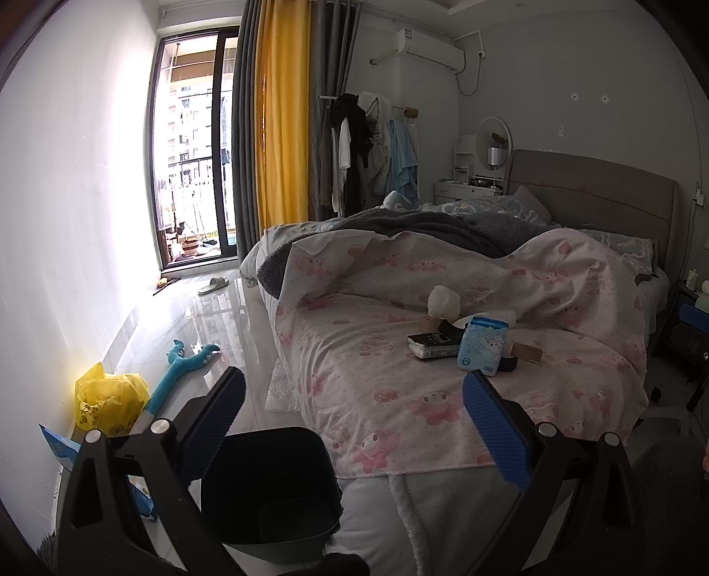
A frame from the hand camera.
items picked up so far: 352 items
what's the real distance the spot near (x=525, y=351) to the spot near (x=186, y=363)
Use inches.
45

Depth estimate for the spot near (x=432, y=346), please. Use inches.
14

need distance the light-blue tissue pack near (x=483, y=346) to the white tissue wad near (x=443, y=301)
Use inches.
6

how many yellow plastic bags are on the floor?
just one

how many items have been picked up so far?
352 items have been picked up so far.

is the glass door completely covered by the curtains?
no, the curtains are pulled aside and you can see outside through the glass.

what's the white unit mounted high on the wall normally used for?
it's an air conditioner, used to cool or heat the room.

